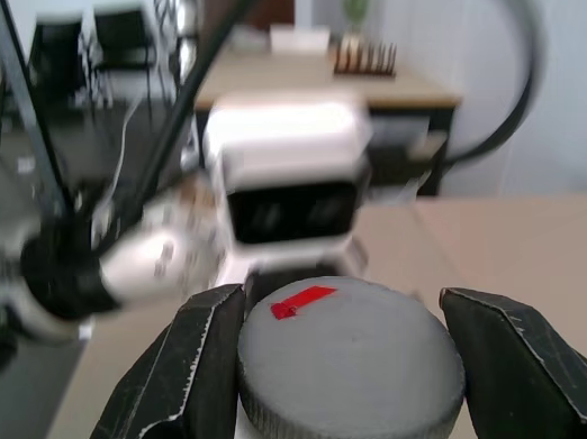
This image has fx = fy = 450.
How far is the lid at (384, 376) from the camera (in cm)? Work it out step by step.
Actual size ≈ 4.4 cm
Edges: (238, 376), (463, 376)
Apparent size = 463 - 238 = 225 px
Depth = focal length × actual size / apparent size = 450 × 4.4 / 225 = 8.8 cm
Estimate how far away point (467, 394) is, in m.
0.092
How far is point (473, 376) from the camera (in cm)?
8.9
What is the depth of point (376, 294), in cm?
10.8
